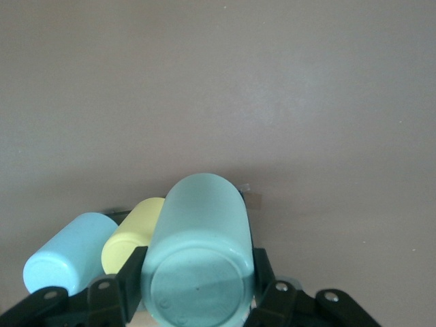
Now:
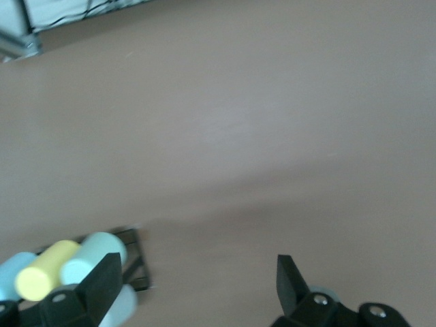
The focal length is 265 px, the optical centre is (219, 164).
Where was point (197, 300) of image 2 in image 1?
hidden
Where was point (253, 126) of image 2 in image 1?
out of view
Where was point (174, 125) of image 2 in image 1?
[321, 38]
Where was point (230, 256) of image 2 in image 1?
[382, 237]
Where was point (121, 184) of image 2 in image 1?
[231, 125]
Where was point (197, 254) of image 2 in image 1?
[333, 232]
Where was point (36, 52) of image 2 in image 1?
out of view
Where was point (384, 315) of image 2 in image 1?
on the gripper
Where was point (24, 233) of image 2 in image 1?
[82, 188]
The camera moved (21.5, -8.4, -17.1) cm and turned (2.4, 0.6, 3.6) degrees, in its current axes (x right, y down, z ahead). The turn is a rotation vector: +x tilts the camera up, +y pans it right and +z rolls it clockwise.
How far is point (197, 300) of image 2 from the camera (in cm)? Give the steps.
Same point in image 1: hidden, so can't triangulate
Depth by eye ≈ 55.9 cm
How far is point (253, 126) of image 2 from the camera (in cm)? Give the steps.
Same point in image 1: out of view, so can't triangulate
Depth by eye ≈ 52.3 cm
